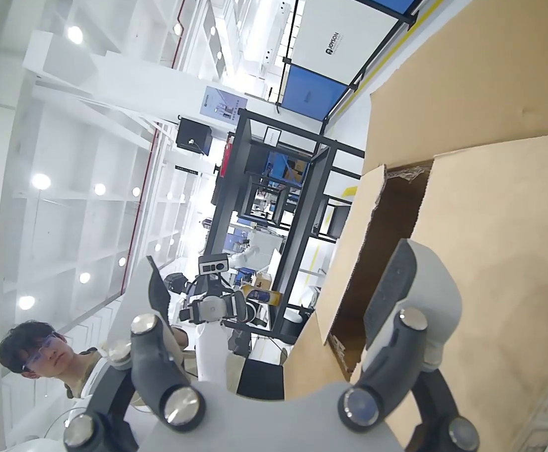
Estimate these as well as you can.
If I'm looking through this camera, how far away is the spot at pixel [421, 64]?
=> Its depth is about 24.2 cm.
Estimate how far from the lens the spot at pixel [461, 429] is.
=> The camera is 6.1 cm from the spot at pixel [461, 429].
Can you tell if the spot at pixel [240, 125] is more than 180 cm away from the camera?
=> no
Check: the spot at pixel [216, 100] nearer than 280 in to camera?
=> yes
